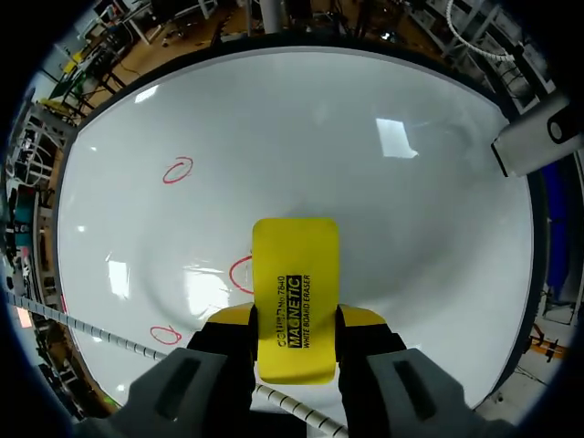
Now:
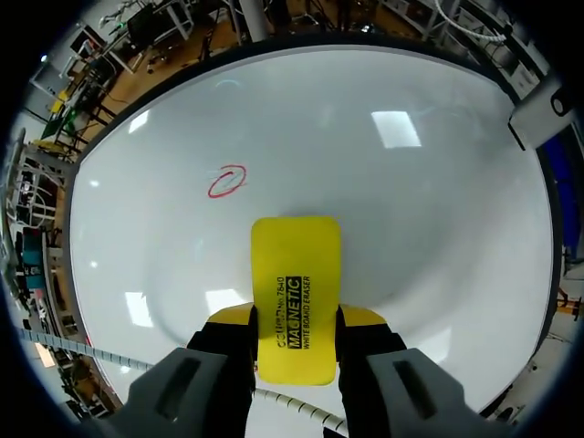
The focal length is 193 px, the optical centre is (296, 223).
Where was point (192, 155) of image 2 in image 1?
[183, 135]
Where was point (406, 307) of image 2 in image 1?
hidden
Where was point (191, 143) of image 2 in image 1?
[184, 124]
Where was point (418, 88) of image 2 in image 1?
[415, 101]
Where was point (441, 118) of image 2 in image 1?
[433, 134]
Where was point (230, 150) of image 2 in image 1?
[213, 135]
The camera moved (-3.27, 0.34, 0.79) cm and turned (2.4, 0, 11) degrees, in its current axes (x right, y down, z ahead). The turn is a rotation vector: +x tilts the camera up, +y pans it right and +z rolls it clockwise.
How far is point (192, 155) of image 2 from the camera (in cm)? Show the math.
Match in image 1: (183, 135)
Lens distortion: too large to triangulate
Depth by eye ≈ 14.4 cm
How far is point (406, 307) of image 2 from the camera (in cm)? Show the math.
Match in image 1: hidden, so can't triangulate
Depth by eye ≈ 11.6 cm
